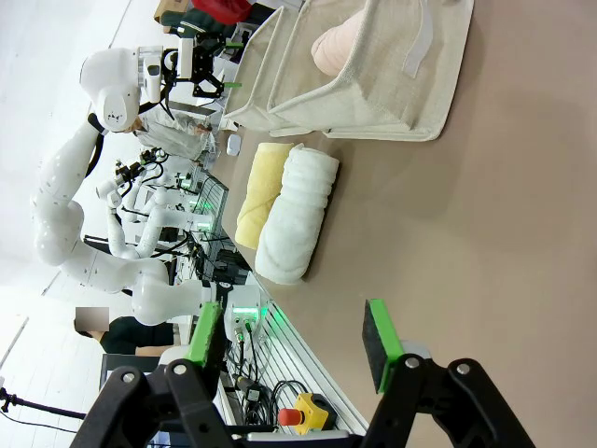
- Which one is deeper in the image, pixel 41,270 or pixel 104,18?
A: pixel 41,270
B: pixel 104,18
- A
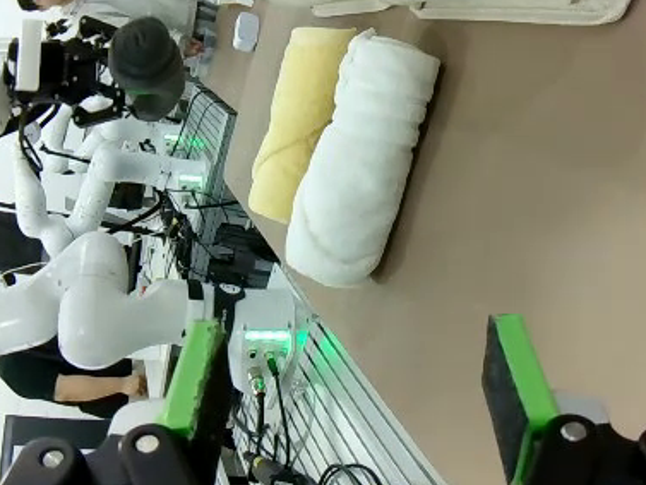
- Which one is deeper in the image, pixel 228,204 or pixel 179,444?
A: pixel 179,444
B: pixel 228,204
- B
